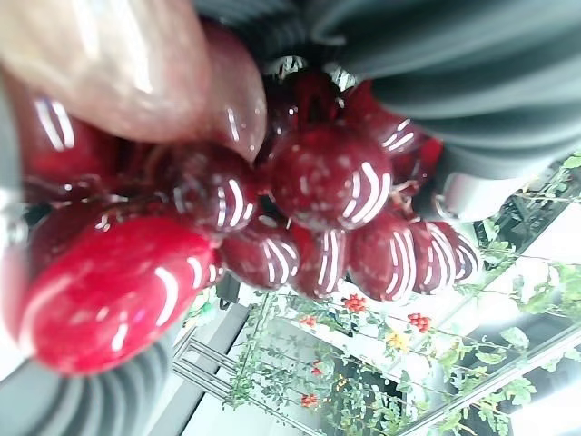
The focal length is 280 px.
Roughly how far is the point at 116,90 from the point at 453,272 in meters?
0.11

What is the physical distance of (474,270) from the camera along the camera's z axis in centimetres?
10.7

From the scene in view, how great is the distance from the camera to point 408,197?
0.10 meters

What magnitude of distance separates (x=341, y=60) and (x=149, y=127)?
0.149 ft

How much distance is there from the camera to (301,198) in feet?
0.24

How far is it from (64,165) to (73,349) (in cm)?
4.3

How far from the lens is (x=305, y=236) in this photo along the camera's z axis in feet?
0.32

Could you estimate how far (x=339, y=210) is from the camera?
0.236 feet

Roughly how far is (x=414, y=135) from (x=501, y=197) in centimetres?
3.1

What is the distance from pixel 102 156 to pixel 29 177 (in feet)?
0.05

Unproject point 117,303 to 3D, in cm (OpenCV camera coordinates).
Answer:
(-4.4, 1.7, 7.0)

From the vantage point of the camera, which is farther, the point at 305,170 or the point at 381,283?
the point at 381,283

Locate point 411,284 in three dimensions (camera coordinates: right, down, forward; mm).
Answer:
(39, 17, 97)

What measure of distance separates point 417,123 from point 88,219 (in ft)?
0.28

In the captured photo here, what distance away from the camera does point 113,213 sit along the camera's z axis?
0.07 metres

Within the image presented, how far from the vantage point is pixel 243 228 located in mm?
89

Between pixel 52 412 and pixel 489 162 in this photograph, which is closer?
pixel 489 162

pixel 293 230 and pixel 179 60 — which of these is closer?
pixel 179 60

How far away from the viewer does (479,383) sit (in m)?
0.84

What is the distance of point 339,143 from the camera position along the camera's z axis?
0.07 meters

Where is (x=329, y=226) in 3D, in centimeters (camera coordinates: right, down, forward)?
(0.9, -0.2, 7.8)
